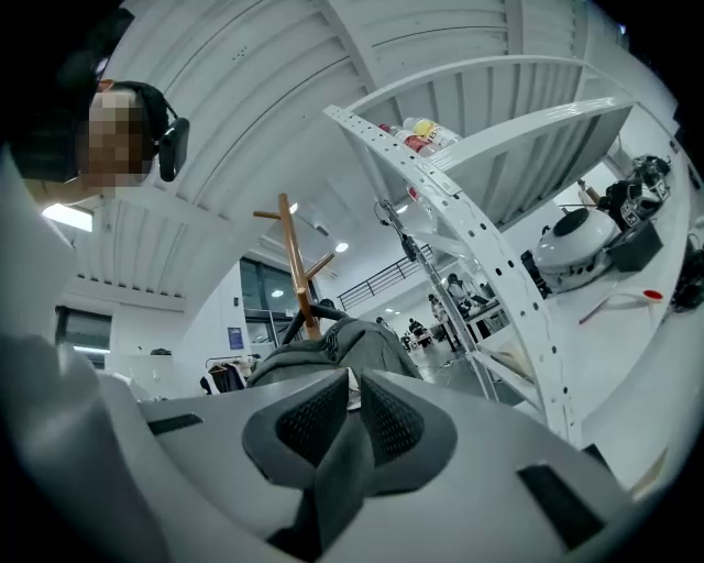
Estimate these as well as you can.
Q: Any rack in view? True or false?
A: True.
Q: What is the depth value of point (228, 230), in centimeters?
A: 156.0 cm.
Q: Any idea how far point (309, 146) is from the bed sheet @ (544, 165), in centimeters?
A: Not in the image.
Q: camera to point (389, 199) distance pls
I need it in centimeters.
A: 85.6 cm.
